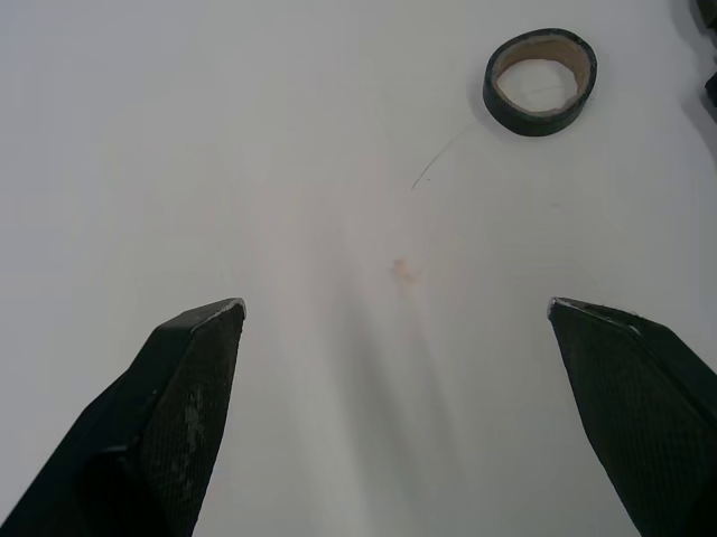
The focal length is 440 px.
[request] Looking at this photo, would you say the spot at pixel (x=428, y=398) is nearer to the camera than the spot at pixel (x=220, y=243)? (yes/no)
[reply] Yes.
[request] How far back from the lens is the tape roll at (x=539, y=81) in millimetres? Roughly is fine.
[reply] 183 mm.
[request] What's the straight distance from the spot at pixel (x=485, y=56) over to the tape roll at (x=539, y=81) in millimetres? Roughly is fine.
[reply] 26 mm.
